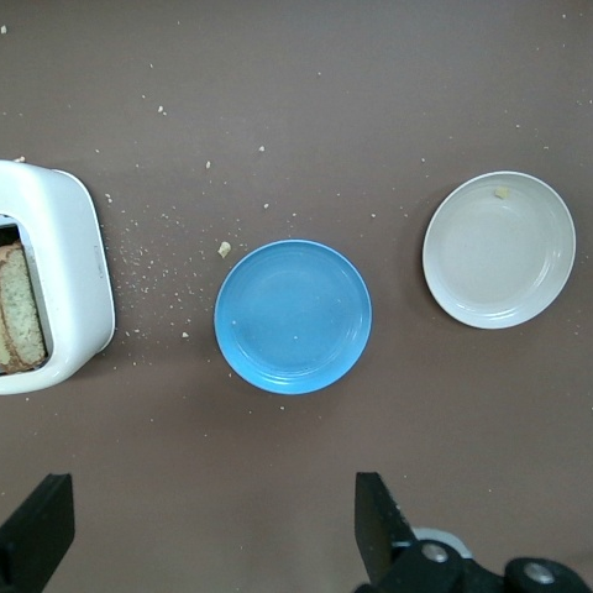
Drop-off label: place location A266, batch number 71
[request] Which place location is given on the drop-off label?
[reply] The place location is A266.
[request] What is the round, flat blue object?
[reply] It is a blue plate.
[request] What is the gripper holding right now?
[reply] Nothing, it's empty.
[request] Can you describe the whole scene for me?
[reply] The camera looks down at a brown surface scattered with crumbs. A white toaster with bread in it is partly visible on the left, with a blue plate near the middle and a white plate on the right. Dark gripper fingers show along the bottom edge.
[request] Tell me the distance from the camera to the toaster at pixel (69, 266). Roughly is fine. Tell me briefly.
[reply] About 47 cm from the camera.
[request] Looking at the wrist camera feed, what's the up/down separation between the toaster at pixel (69, 266) and the gripper's pointing line? Roughly is fine. Answer in a sentence.
[reply] Shift 7 cm up to line up.
[request] Looking at the image, how far left or right of the fingertips is the toaster at pixel (69, 266)? Roughly is fine. Tell me briefly.
[reply] Roughly 16 cm left for the toaster at pixel (69, 266).
